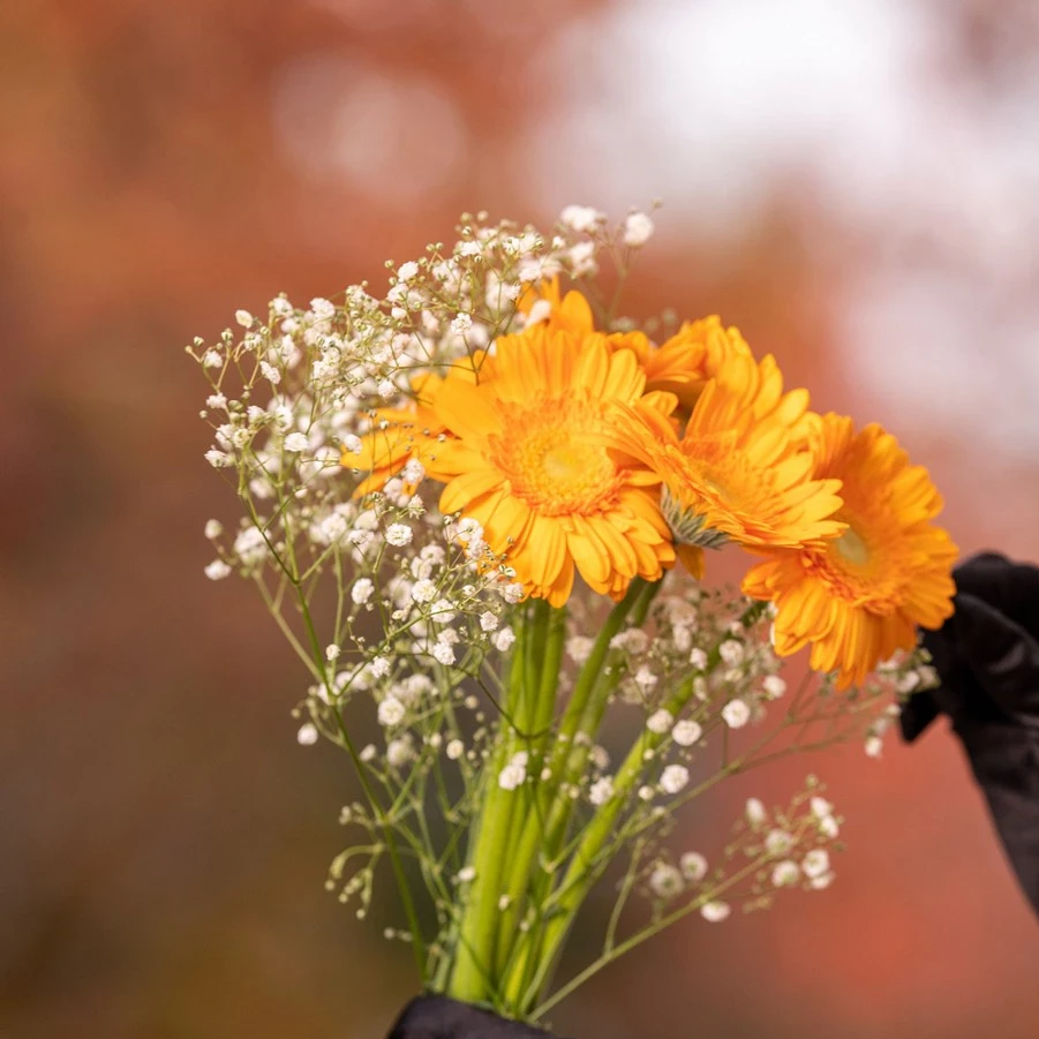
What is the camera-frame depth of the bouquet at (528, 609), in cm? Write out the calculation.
Edge pixels: (471, 215), (753, 907)
Physical size across the view ~ 21.0 cm
Size in pixels = sqrt((753 - 471)**2 + (907 - 215)**2) = 747 px
Focal length ~ 4820 px
Distance from the camera = focal length * physical size / size in pixels = 4820 * 21.0 / 747 = 135.5 cm
